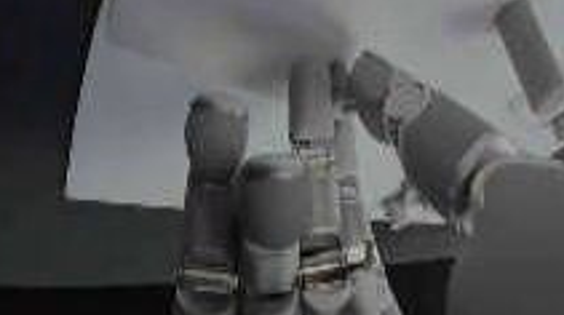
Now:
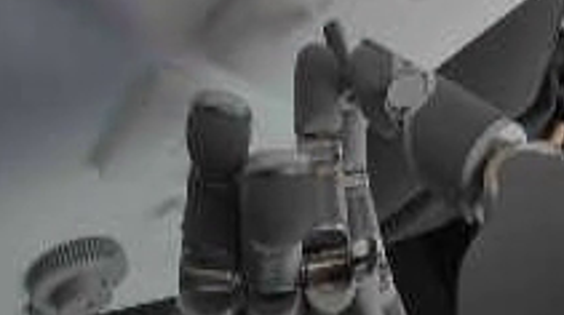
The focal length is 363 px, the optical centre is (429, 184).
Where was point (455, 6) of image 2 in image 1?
out of view
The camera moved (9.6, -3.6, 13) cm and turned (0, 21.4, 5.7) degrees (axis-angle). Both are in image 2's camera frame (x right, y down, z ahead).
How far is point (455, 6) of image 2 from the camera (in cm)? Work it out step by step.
In image 1: out of view, so can't triangulate
Depth by eye ≈ 20.4 cm
